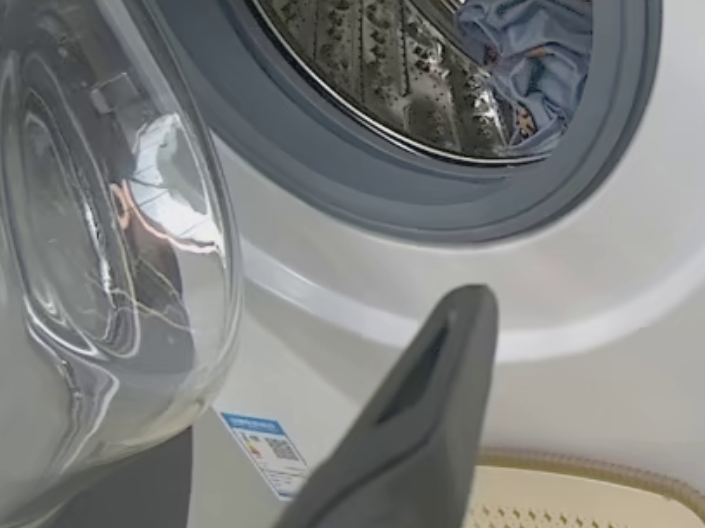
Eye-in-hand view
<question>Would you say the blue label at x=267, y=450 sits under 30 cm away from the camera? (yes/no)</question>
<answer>No</answer>
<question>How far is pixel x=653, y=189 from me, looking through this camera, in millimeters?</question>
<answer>397 mm</answer>
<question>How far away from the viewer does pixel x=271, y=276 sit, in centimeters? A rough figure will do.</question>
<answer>59 cm</answer>
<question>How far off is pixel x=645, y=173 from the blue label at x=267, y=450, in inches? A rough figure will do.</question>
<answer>17 in</answer>
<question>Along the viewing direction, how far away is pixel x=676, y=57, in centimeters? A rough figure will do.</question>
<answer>35 cm</answer>
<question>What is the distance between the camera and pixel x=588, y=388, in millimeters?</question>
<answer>480 mm</answer>
